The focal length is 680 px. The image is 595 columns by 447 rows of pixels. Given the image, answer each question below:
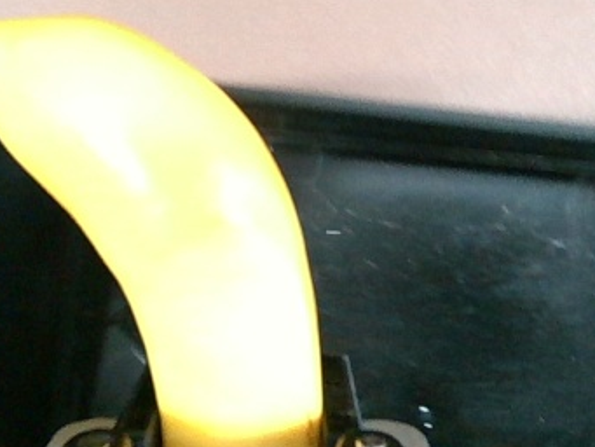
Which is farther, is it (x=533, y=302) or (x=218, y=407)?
(x=533, y=302)

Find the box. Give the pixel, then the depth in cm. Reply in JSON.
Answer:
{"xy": [564, 292], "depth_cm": 28.3}

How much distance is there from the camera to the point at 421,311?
0.28m

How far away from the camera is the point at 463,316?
0.923 feet

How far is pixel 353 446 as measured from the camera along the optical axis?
0.12m

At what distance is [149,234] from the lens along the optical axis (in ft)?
0.39

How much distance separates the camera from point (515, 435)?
11.33 inches

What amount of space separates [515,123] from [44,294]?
0.20m

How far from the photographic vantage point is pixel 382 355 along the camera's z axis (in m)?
0.28

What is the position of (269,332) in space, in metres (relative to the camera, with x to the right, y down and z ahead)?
(-0.005, 0.019, 0.122)

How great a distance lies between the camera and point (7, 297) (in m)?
0.26

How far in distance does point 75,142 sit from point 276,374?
0.05 meters

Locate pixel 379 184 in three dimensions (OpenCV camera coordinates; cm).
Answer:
(3.3, -1.6, 27.5)

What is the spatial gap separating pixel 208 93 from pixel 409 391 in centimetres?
19.6

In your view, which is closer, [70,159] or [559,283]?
[70,159]

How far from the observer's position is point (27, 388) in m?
0.27

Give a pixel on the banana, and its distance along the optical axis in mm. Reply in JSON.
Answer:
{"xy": [163, 205], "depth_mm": 115}

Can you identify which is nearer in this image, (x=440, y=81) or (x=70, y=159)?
(x=70, y=159)

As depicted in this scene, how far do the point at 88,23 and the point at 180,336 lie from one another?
5.9 cm
